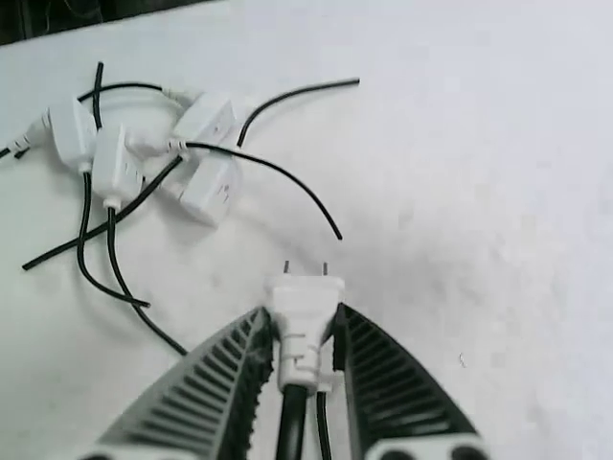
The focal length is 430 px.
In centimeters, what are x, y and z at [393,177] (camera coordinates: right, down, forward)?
(6.6, -3.4, 30.4)

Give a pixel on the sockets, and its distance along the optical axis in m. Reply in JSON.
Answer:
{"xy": [210, 187], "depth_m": 0.274}

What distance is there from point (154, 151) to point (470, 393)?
0.254 meters

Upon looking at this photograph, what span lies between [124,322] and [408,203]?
0.199 meters

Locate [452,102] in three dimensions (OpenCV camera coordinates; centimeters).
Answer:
(11.3, -9.2, 32.1)

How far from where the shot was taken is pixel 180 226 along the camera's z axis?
0.945ft

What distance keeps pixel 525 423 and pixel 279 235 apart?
0.607ft

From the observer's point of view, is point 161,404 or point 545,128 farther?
point 545,128

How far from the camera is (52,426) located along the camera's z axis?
25.0 centimetres

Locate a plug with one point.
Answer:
(305, 299)

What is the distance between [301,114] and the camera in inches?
12.44

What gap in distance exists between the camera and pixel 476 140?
313 millimetres

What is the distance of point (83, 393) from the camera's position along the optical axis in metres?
0.256

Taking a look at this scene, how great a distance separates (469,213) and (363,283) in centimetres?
8.8

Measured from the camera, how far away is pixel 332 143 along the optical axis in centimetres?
30.9

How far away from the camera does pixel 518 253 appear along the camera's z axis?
0.288m

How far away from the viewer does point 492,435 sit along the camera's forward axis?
254 millimetres
